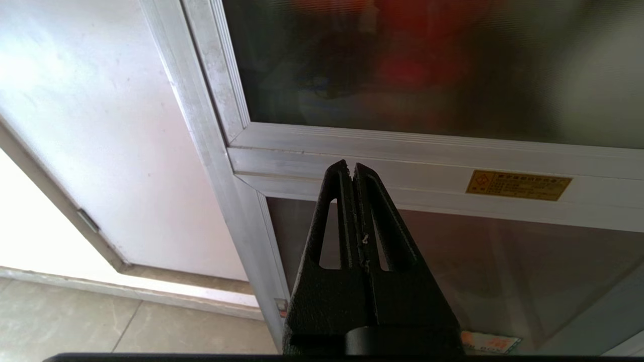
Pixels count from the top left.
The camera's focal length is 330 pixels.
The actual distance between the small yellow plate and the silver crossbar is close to 11.8 cm.
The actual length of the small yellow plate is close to 9.2 cm.
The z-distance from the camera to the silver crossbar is 33.6 cm.
